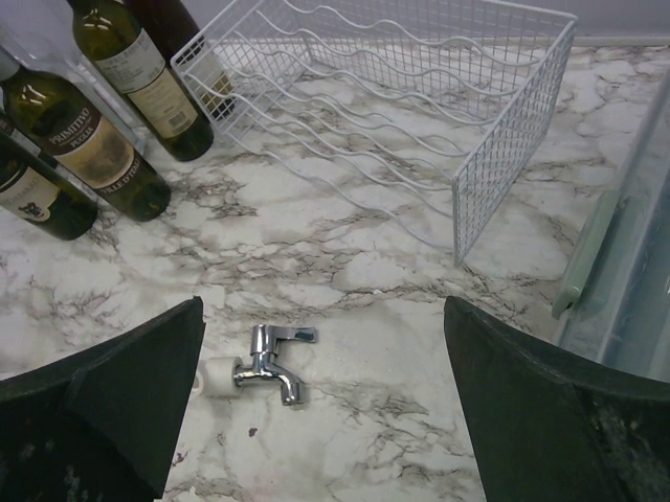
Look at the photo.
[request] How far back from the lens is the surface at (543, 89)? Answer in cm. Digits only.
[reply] 37.3
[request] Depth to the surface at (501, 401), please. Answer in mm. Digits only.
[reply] 95
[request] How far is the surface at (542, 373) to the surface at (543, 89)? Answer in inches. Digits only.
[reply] 14.7
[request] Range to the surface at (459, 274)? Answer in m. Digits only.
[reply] 0.426
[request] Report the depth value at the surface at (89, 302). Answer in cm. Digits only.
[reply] 52.4
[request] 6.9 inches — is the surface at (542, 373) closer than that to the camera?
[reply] yep
